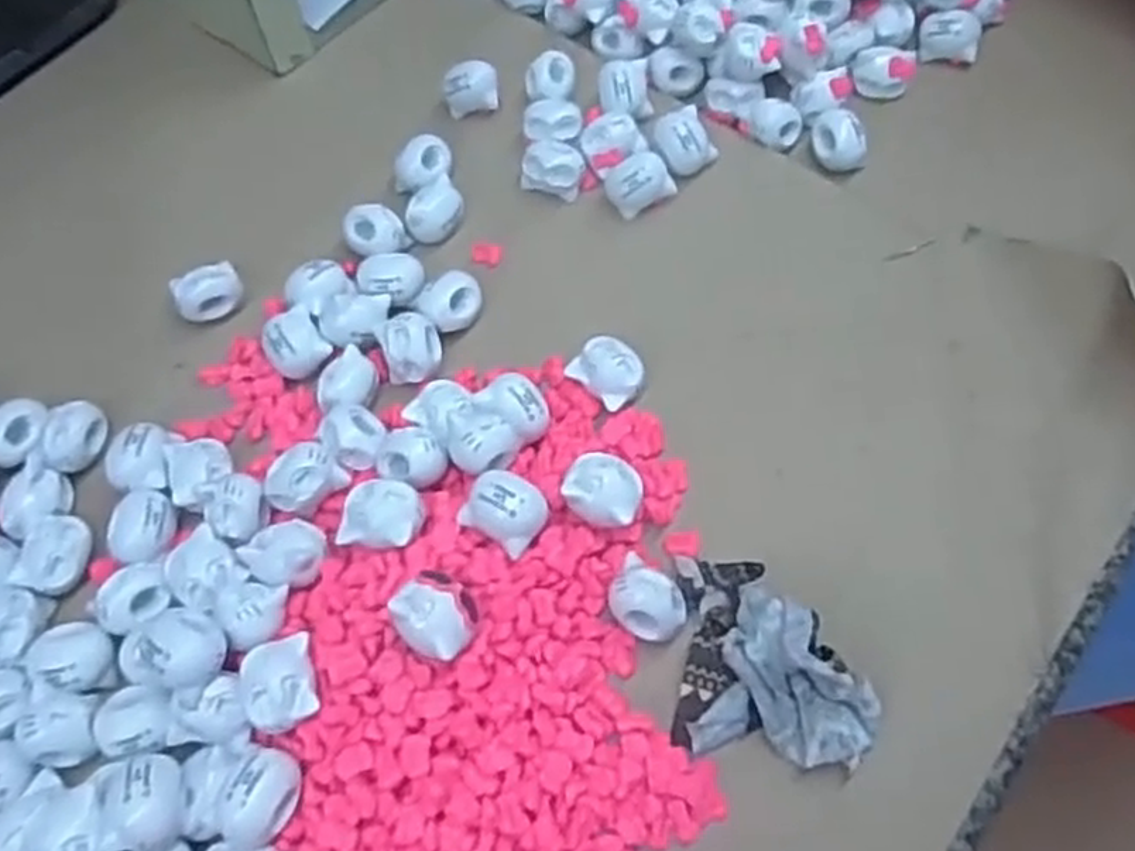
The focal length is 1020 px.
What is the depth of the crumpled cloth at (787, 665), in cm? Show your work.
Opposite edges: (696, 559), (696, 756)
Real span ≈ 6.1 cm
Span in pixels = 756 − 559 = 197 px
Depth = focal length × real span / span in pixels = 1020 × 6.1 / 197 = 31.6 cm
